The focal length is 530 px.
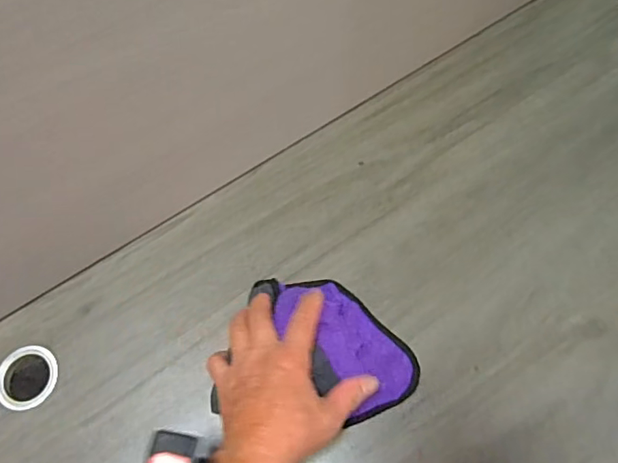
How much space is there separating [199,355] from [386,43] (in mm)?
385

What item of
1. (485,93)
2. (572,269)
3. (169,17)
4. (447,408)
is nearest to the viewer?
(169,17)

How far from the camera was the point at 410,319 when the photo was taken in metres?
0.520

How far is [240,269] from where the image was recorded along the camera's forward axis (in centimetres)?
54.0

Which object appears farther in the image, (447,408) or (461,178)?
(461,178)

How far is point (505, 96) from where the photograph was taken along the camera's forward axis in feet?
2.058

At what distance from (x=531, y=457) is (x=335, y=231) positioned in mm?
264

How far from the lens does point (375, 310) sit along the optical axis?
0.522 meters

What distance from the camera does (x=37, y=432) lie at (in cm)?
47.7

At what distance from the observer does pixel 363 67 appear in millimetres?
585

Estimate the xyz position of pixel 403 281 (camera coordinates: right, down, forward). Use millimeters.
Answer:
(92, 49, 535)

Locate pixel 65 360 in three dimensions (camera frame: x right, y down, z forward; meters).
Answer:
(-0.233, 0.123, 0.502)

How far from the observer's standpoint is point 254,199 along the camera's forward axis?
0.566 metres

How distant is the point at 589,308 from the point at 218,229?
37.0 cm

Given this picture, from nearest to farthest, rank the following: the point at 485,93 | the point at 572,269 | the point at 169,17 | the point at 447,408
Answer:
the point at 169,17 < the point at 447,408 < the point at 572,269 < the point at 485,93

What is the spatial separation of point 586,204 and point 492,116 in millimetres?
138

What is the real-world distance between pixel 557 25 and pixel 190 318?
0.569m

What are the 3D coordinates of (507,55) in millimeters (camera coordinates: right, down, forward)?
(240, -215, 653)

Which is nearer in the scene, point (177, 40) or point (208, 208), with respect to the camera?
point (177, 40)

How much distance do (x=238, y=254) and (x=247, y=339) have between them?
11.4 cm

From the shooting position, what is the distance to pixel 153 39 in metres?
0.350

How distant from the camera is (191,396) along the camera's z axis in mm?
489
